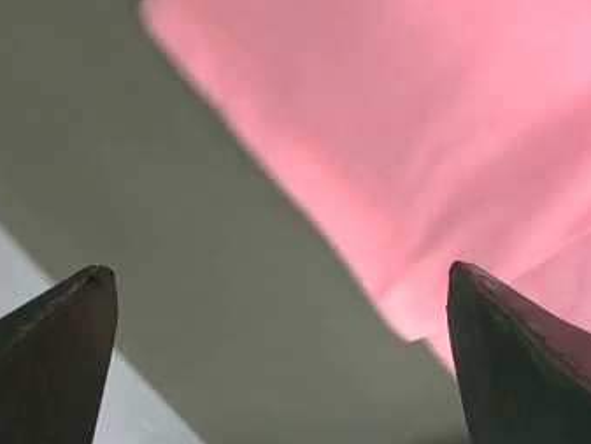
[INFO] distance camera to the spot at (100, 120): 0.289 metres
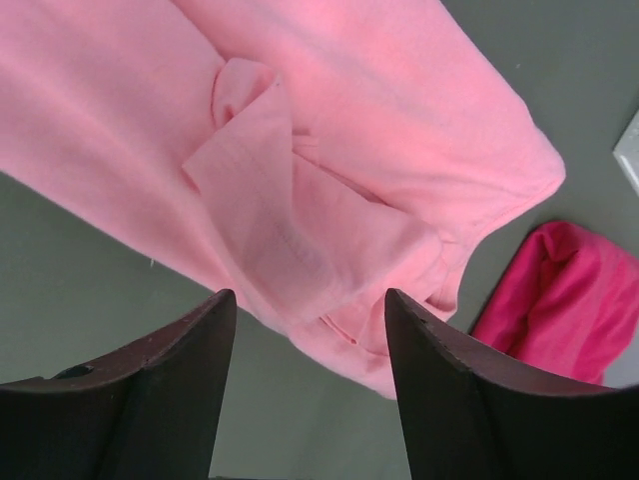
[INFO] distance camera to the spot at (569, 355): 0.342 metres
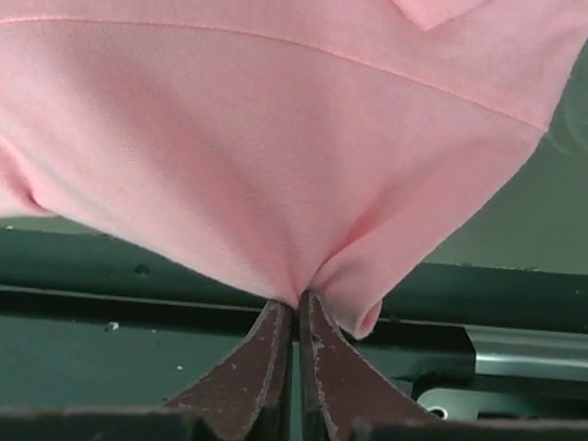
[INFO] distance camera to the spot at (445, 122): 0.164 metres
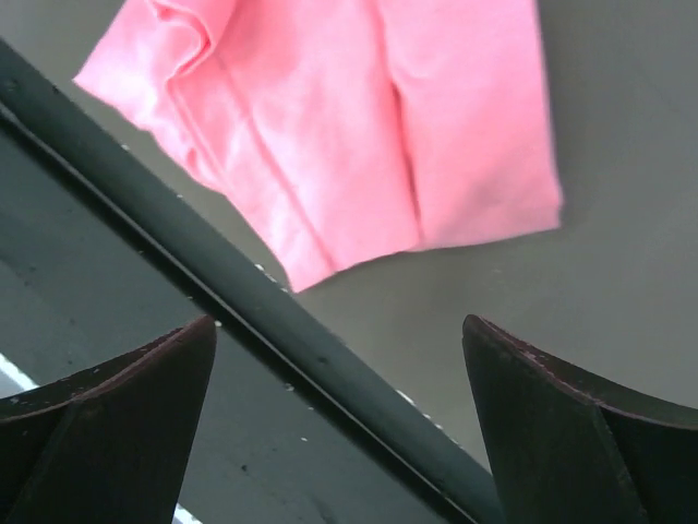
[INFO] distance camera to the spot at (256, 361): 0.237 metres
